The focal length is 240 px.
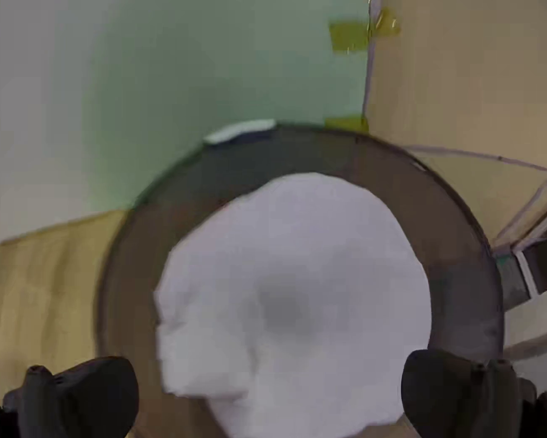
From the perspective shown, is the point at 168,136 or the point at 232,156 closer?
the point at 232,156

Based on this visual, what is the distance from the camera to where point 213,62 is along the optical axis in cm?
26.1

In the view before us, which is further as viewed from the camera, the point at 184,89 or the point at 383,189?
the point at 184,89

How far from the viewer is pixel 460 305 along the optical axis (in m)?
0.17

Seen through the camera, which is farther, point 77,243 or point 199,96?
point 77,243

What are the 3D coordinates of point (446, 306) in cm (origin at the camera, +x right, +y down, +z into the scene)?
(16.0, 7.6, 17.2)

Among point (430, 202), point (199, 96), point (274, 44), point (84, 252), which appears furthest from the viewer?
point (84, 252)

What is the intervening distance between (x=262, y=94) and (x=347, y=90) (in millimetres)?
125

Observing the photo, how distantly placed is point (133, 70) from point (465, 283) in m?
0.45

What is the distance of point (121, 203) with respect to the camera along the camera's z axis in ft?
1.31

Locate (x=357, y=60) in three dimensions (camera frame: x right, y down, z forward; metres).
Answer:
(0.119, -0.227, 0.279)

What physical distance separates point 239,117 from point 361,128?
0.655 feet

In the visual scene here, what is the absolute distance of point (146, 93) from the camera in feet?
0.89

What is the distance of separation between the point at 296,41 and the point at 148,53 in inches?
7.42

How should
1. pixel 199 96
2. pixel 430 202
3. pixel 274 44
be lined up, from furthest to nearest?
pixel 199 96 → pixel 274 44 → pixel 430 202

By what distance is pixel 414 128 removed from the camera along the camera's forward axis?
412 millimetres

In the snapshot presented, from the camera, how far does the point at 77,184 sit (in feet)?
1.12

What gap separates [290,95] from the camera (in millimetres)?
313

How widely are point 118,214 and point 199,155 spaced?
0.25m

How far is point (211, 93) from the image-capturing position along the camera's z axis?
0.29 metres

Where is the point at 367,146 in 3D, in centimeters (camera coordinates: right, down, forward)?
(11.0, -8.6, 26.0)

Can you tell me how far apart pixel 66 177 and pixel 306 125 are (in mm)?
419

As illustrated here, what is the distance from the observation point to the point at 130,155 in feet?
1.09
